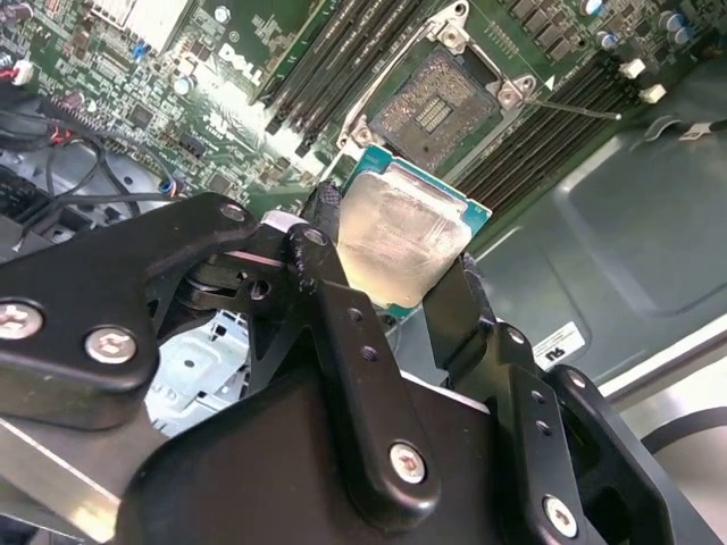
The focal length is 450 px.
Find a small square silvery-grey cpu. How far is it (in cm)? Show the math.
Location: (403, 241)
Edges: (341, 202), (449, 266)
Span in the image = sqrt((449 - 341)**2 + (266 - 202)**2) = 126 px
Actual span ~ 4.1 cm
Distance from the camera = focal length * actual span / span in the image = 450 * 4.1 / 126 = 14.6 cm
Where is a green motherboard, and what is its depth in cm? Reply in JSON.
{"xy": [233, 85], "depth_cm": 25.5}
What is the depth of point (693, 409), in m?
0.306
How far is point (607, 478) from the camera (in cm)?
9.2
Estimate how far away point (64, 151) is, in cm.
28.5
